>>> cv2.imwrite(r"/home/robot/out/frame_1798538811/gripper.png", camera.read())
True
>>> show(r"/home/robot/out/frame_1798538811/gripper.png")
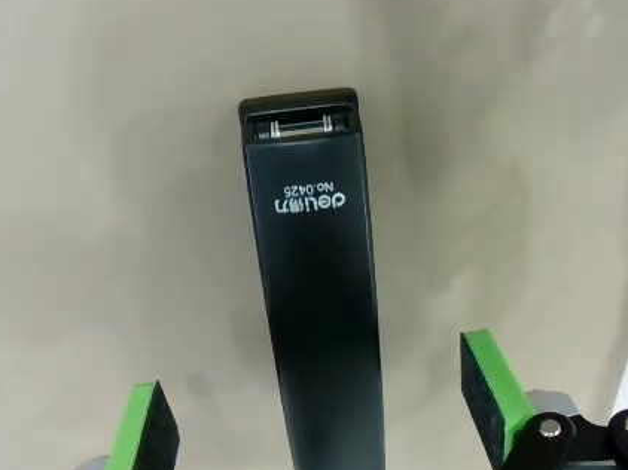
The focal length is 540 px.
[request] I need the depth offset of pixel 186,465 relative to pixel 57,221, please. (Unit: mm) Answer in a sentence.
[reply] Depth-wise, pixel 186,465 exceeds pixel 57,221 by 69 millimetres.
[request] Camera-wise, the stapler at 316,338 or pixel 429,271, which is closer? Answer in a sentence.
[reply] Of the stapler at 316,338 and pixel 429,271, nearest the camera position is the stapler at 316,338.
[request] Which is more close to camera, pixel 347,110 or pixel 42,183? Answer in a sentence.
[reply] Of pixel 42,183 and pixel 347,110, the one nearer the lens is pixel 347,110.
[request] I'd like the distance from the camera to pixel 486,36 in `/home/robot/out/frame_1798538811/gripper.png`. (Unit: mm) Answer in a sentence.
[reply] The range from the camera to pixel 486,36 in `/home/robot/out/frame_1798538811/gripper.png` is 141 millimetres.
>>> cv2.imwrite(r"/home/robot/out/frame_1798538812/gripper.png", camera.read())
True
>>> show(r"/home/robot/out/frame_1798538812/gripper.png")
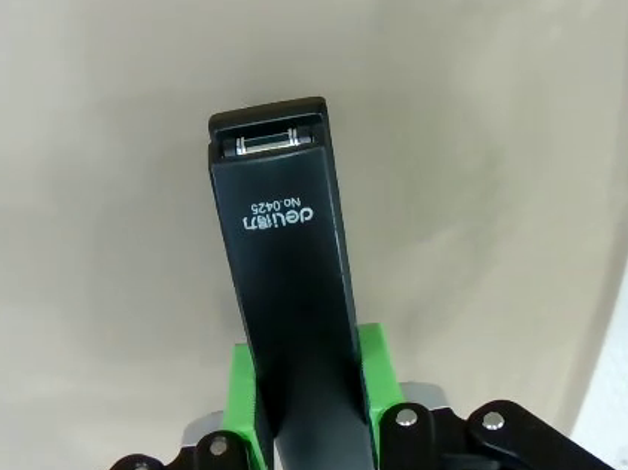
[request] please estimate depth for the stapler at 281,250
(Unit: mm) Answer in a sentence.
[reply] The stapler at 281,250 lies at roughly 123 millimetres from the camera.
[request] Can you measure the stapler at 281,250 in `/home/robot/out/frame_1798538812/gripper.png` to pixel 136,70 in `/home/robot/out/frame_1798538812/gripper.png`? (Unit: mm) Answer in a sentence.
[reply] Measured point to point, the stapler at 281,250 in `/home/robot/out/frame_1798538812/gripper.png` and pixel 136,70 in `/home/robot/out/frame_1798538812/gripper.png` are 75 millimetres apart.
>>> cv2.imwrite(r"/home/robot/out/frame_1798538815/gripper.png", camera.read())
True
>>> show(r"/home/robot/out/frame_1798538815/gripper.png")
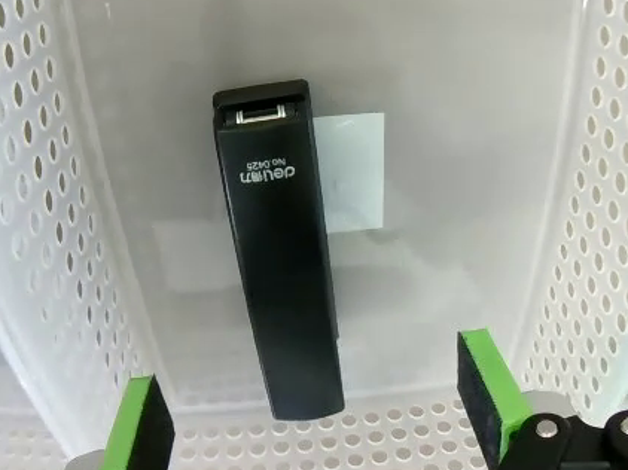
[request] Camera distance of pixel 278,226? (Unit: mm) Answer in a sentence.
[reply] In this image, the depth of pixel 278,226 is roughly 162 millimetres.
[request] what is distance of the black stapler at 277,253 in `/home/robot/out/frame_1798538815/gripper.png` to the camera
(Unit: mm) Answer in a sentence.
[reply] The distance between the lens and the black stapler at 277,253 in `/home/robot/out/frame_1798538815/gripper.png` is 166 millimetres.
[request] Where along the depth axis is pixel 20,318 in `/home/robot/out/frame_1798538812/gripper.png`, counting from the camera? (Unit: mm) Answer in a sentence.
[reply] Pixel 20,318 in `/home/robot/out/frame_1798538812/gripper.png` is at a depth of 201 millimetres.
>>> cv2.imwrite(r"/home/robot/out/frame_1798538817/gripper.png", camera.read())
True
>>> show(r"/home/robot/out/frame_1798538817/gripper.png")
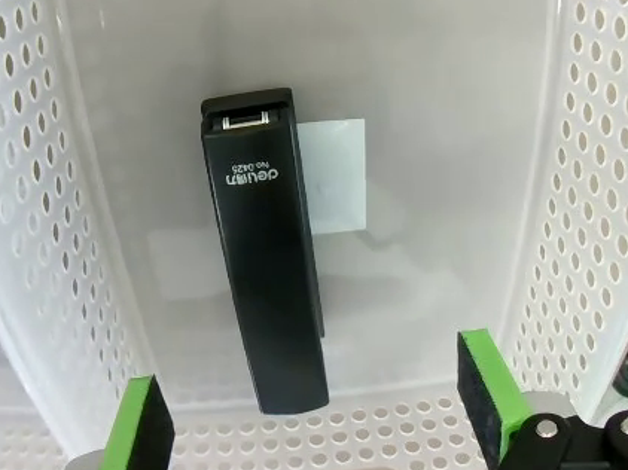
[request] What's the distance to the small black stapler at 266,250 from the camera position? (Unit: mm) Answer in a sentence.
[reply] The small black stapler at 266,250 appears at a camera distance of 174 millimetres.
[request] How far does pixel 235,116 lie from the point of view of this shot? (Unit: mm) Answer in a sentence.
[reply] The distance from the camera to pixel 235,116 is 173 millimetres.
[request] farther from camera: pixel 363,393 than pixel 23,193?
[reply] yes
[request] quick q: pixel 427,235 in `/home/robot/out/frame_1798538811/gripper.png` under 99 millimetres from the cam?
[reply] no
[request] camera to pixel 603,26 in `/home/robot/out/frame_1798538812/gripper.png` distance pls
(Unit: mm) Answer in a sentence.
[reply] Pixel 603,26 in `/home/robot/out/frame_1798538812/gripper.png` sits 153 millimetres from the camera.
